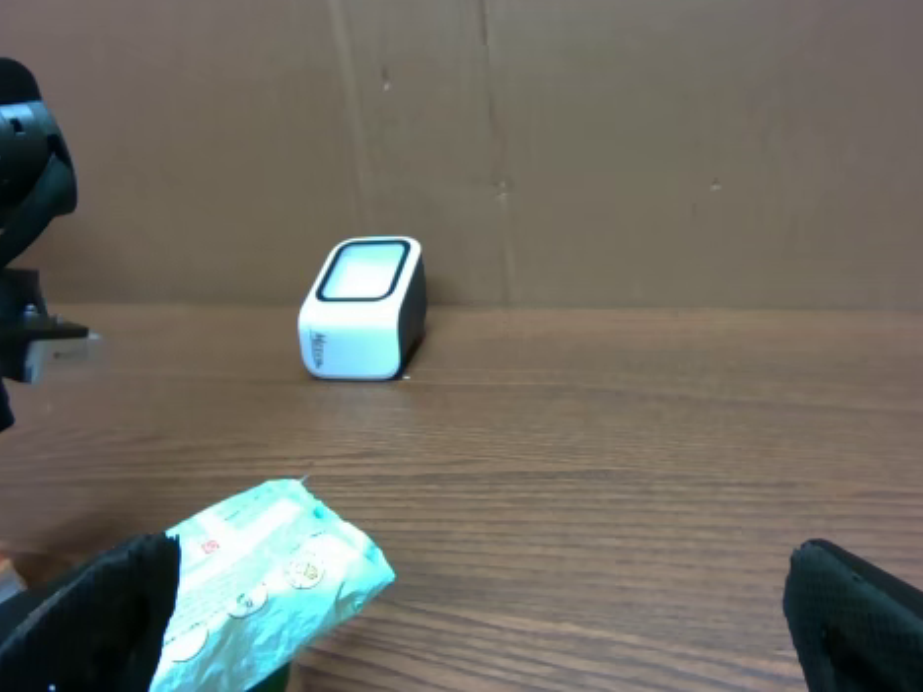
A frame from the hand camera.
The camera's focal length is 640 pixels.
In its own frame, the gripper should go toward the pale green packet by 7 cm left and 9 cm down.
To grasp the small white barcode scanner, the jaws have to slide left.
